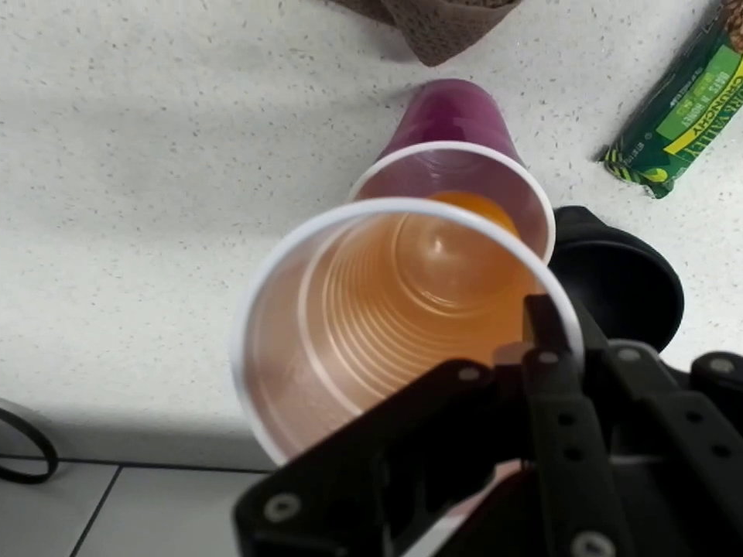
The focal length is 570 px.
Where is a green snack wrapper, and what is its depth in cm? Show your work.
Position in the image: (741, 45)
Opposite edges: (681, 55), (741, 106)
Apparent size = √((741 - 681)² + (106 - 55)²) = 79 px
True size ≈ 4.2 cm
Depth = focal length × true size / apparent size = 570 × 4.2 / 79 = 30.3 cm
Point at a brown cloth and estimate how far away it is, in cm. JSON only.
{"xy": [441, 25], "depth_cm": 26.2}
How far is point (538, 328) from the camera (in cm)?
14.7
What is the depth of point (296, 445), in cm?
16.8
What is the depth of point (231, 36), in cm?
31.4
